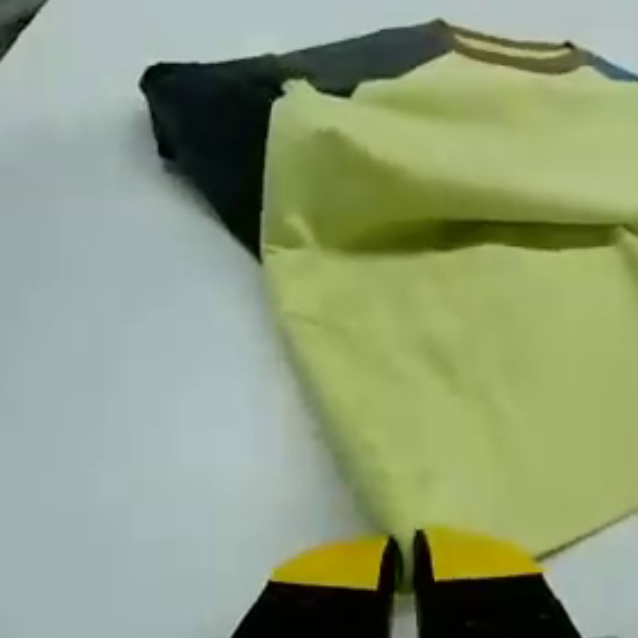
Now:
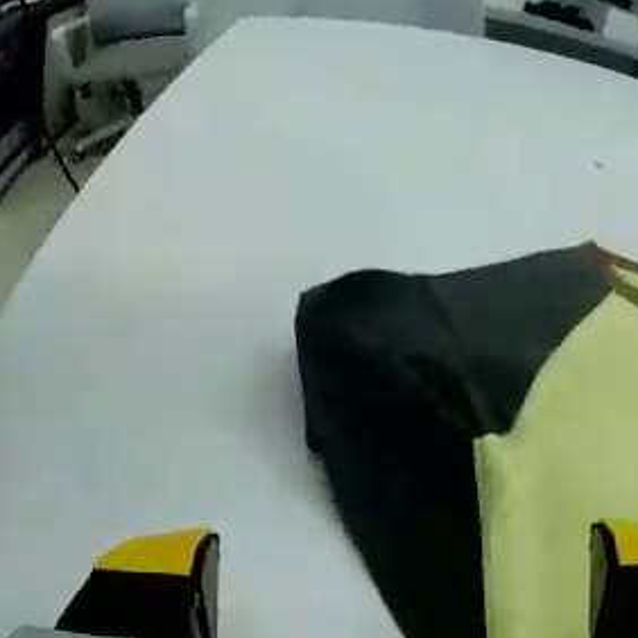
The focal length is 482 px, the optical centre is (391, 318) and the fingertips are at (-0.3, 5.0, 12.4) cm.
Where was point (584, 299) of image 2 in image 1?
[418, 55]
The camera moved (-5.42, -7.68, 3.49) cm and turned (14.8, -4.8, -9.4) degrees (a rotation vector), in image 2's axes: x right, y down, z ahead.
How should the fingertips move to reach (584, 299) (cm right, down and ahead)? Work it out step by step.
Same point in image 1: (418, 55)
Lens distortion: significant, but it mostly cancels in the depth
With the camera's turn undone = (418, 55) rotated by (-14.8, 4.8, 9.4) degrees = (484, 207)
Disparity in x = 484 - 584 = -100 px
Pixels from centre = 484 - 391 = 93 px
Depth = (focal length * move right - pixels from centre * move ahead) / disparity = (482 * (-5.42) - 93 * 3.49) / (-100) = (-2612.44 - 324.57) / (-100) = -2937.01 / (-100) = 29.4 cm
Right of the camera ~ 12.5 cm
Down from the camera ~ -1.2 cm
From the fingertips = (right, down, depth) - fingertips = (12.5, -1.2, 29.4) - (-0.3, 5.0, 12.4) = (12.8, -6.2, 17.0) cm
Would the fingertips close on that exact spot? no
